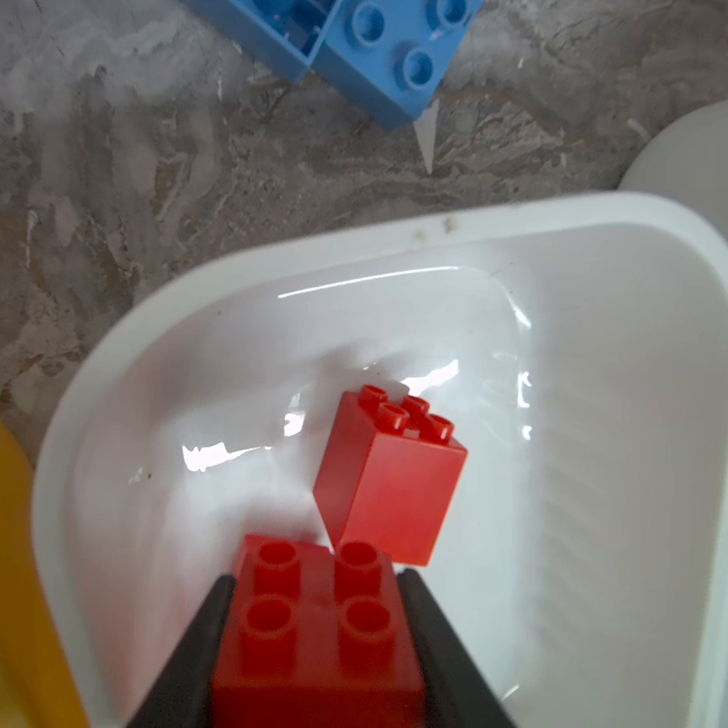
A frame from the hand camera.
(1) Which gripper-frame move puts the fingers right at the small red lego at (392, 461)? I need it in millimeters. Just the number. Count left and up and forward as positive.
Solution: (-24, 1, 40)
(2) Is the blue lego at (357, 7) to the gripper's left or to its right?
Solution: right
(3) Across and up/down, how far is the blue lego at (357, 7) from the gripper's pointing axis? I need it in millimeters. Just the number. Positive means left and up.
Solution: (-12, 108)
